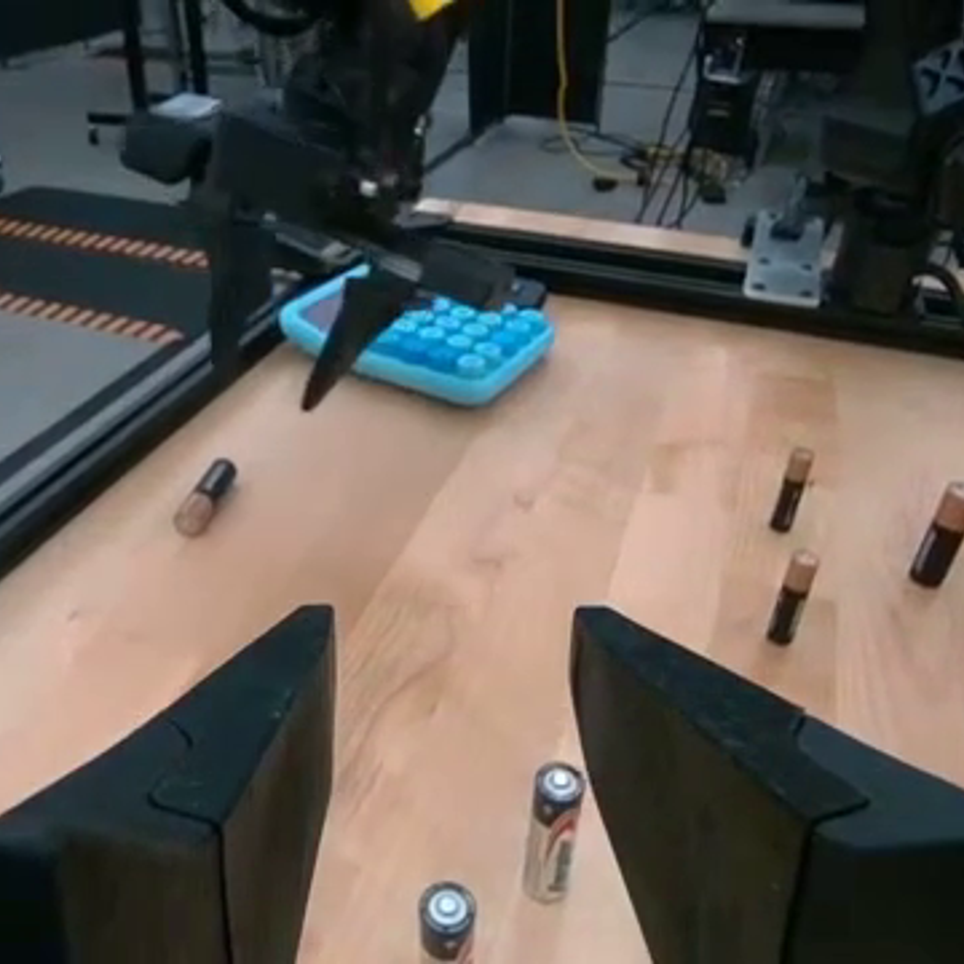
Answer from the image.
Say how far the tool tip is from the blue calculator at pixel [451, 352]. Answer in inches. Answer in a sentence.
The blue calculator at pixel [451, 352] is located 16.5 inches from the end effector's fingertips.
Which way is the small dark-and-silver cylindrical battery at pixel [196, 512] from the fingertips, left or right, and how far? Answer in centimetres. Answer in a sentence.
I need to move sideways to line up with the small dark-and-silver cylindrical battery at pixel [196, 512], and the move is 10.4 centimetres left.
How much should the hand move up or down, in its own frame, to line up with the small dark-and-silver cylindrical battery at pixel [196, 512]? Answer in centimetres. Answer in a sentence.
The gripper's vertical error to the small dark-and-silver cylindrical battery at pixel [196, 512], expressed in its own frame, is 9.7 centimetres down.
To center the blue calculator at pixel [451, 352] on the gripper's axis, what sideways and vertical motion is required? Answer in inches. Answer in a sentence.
In gripper coordinates, pointing the fingers straight at the blue calculator at pixel [451, 352] calls for a shift of 1.0 inches right and 1.7 inches down.
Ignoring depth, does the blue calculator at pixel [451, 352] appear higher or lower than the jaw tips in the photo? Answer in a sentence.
In the photo, the blue calculator at pixel [451, 352] appears higher than the jaw tips.
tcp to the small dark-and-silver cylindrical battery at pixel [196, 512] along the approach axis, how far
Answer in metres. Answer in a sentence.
Depth-wise, along the approach, the small dark-and-silver cylindrical battery at pixel [196, 512] lies in front of the fingers by 0.293 metres.
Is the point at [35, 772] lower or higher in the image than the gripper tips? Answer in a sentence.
The point at [35, 772] is lower in the image.
